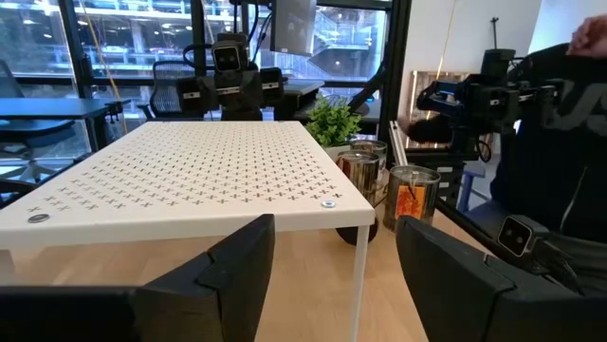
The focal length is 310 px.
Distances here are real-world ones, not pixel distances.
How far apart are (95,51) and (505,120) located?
3.506 metres

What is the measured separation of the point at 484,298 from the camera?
0.202ft

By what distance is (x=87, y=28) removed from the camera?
2.851m

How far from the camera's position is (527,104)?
675 mm

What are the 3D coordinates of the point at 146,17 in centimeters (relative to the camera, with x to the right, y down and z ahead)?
(-151.5, -148.1, 288.1)

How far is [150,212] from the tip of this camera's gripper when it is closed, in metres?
0.130

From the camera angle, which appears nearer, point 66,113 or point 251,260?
point 251,260

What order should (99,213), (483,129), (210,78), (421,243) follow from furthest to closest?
(483,129), (210,78), (99,213), (421,243)

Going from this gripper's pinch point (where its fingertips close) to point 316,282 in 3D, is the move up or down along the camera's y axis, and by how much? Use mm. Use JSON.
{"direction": "down", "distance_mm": 108}

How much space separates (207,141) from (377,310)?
0.866 ft

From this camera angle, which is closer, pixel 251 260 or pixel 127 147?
pixel 251 260

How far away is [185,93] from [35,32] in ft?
11.209

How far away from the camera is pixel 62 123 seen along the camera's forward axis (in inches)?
99.95

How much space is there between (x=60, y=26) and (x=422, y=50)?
3491mm

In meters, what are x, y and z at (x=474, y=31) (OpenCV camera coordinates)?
(1.671, -1.411, 3.021)

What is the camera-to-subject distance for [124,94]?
306.6cm

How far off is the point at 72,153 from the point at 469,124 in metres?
3.426

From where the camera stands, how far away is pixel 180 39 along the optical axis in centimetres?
299.4

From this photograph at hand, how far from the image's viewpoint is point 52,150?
9.433 feet

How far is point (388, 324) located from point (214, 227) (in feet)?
0.720

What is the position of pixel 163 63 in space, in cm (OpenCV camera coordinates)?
(-141.4, -109.6, 301.9)

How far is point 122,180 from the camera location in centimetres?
23.3

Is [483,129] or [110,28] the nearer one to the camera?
[483,129]

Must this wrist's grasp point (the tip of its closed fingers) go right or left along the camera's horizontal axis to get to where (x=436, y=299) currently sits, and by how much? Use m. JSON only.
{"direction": "right", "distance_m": 0.024}

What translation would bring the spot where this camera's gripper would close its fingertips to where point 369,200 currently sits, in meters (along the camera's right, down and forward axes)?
(0.104, 0.029, 0.448)

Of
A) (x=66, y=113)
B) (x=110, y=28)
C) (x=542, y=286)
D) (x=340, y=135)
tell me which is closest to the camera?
(x=542, y=286)

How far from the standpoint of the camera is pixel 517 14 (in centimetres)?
293.9
